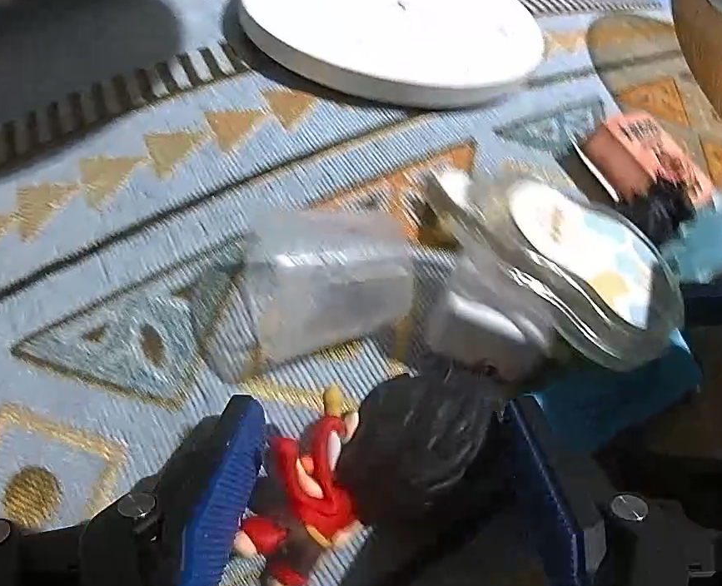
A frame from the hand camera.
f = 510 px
- Is the spot at 121,330 nearer the camera than the spot at 241,494, or is it the reverse?
- The spot at 241,494
- What depth would a depth sensor at the camera report for the spot at 35,256? (Unit: meters)
- About 0.14 m
- Distance of the spot at 206,536 from the lens? (Unit: meters)
- About 0.08 m
